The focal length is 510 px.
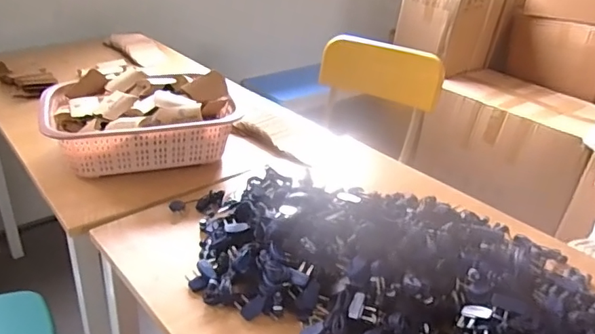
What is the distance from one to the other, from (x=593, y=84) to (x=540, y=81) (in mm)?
215

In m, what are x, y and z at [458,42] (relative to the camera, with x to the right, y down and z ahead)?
(0.677, -0.538, 2.362)

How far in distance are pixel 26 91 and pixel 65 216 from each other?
27.69 inches

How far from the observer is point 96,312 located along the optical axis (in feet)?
3.03

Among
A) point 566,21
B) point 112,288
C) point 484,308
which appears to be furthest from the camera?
point 566,21

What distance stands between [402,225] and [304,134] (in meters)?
0.49

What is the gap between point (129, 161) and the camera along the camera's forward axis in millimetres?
947

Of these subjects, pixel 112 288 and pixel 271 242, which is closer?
pixel 271 242

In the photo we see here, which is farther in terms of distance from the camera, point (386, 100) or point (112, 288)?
point (386, 100)

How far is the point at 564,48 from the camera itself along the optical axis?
228.0cm

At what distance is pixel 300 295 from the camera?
0.67 meters

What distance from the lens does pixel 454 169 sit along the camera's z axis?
2.31 m

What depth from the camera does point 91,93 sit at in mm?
1108

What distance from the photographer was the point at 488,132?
218.0 centimetres

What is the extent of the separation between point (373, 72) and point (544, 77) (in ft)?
3.47

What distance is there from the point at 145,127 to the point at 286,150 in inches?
12.21

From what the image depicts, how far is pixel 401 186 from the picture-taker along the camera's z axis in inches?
39.26

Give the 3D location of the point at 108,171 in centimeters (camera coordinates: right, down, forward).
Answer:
(-37.3, 0.9, 94.6)

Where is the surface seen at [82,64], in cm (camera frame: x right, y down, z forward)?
(-70.8, -33.9, 158.2)

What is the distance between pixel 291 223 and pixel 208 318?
176 mm

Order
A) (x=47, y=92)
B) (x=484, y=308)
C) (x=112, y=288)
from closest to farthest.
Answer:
1. (x=484, y=308)
2. (x=112, y=288)
3. (x=47, y=92)

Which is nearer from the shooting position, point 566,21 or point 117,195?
point 117,195

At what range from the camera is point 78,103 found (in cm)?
102.2
